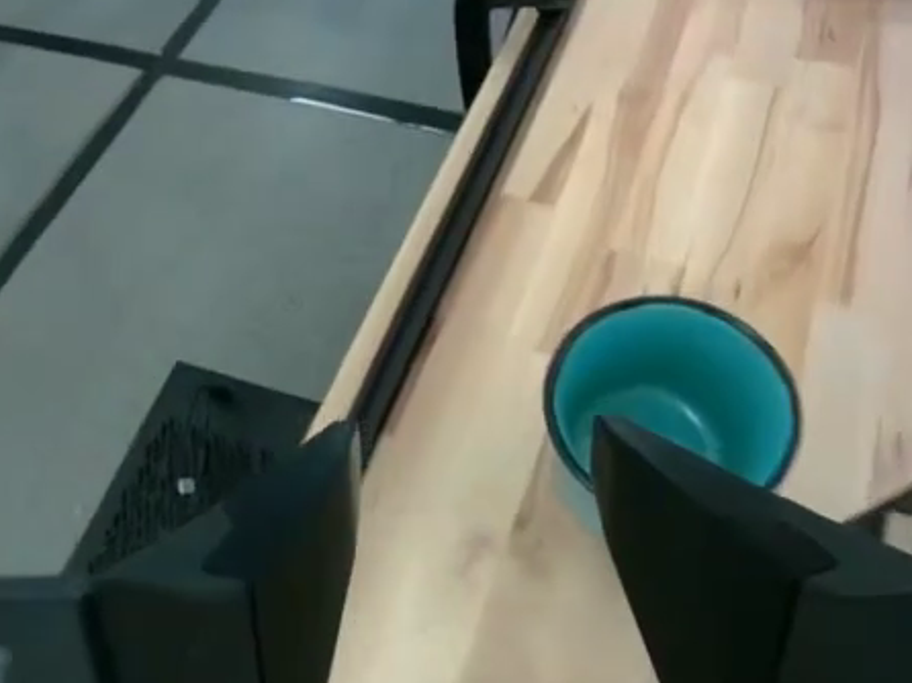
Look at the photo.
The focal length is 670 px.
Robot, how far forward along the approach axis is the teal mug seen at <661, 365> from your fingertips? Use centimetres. 24 centimetres
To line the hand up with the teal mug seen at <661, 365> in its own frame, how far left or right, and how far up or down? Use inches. 5 inches to the right / 3 inches down
